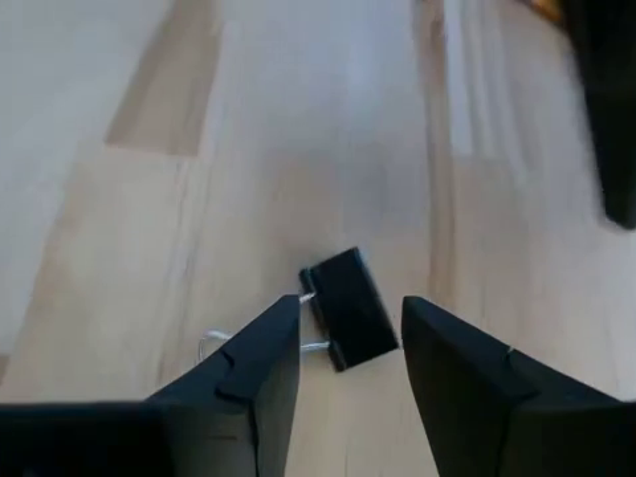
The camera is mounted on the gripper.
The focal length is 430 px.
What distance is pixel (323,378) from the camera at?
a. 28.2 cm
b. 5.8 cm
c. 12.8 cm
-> c
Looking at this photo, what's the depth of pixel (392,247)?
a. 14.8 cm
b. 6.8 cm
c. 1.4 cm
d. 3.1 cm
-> a
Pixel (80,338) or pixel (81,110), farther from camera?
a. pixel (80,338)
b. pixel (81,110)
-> b
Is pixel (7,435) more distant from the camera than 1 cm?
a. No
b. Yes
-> b
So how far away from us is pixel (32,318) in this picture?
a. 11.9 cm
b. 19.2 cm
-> a
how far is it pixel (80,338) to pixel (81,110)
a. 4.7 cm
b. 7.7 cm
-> b
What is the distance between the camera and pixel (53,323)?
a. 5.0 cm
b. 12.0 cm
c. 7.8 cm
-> b
